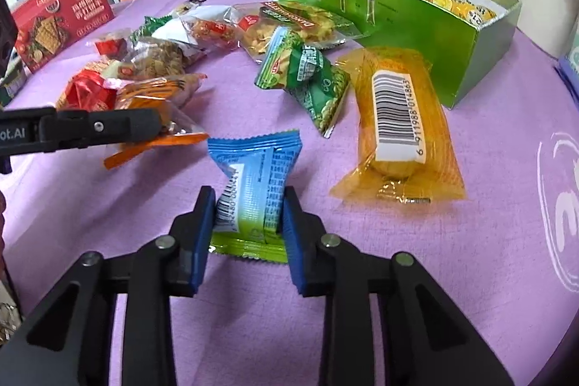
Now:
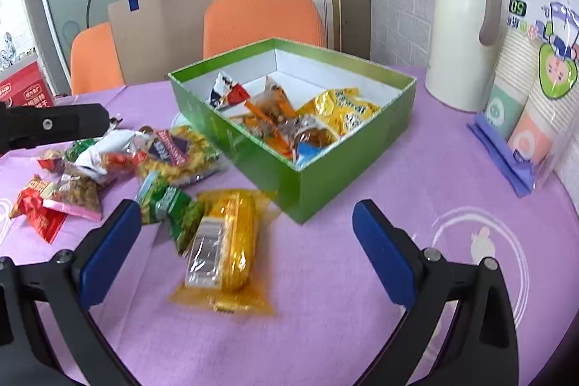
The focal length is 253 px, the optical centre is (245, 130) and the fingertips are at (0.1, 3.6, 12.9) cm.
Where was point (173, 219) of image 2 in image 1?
[322, 81]
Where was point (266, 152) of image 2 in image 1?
[433, 10]
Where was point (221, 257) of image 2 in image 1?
[420, 117]
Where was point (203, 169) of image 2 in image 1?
[330, 40]
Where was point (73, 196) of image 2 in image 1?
[152, 67]
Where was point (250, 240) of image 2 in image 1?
[435, 105]
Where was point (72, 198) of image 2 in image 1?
[149, 72]
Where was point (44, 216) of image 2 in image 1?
[103, 101]
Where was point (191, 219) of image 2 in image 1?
[339, 84]
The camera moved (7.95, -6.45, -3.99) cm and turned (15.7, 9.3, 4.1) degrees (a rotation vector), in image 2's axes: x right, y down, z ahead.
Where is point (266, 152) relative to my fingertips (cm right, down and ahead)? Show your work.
In image 1: (433, 10)
Lens distortion: too large to triangulate
Depth by eye ≈ 18.9 cm
Right of the camera = (x − centre x) × depth ÷ focal length = (266 − 245) × 18.9 ÷ 253 = 1.6 cm
Down from the camera = (y − centre y) × depth ÷ focal length = (152 − 130) × 18.9 ÷ 253 = 1.6 cm
From the fingertips = (right, down, depth) − fingertips = (1.6, 1.6, 18.9) − (0.1, 3.6, 12.9) = (1.5, -2.0, 6.0) cm
Between the fingers? no
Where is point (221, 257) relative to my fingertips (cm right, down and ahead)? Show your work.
In image 1: (420, 117)
Lens distortion: too large to triangulate
Depth by eye ≈ 14.8 cm
Right of the camera ≈ -1.5 cm
Down from the camera ≈ 8.2 cm
From the fingertips = (right, down, depth) − fingertips = (-1.5, 8.2, 14.8) − (0.1, 3.6, 12.9) = (-1.6, 4.6, 1.9) cm
Between the fingers? no
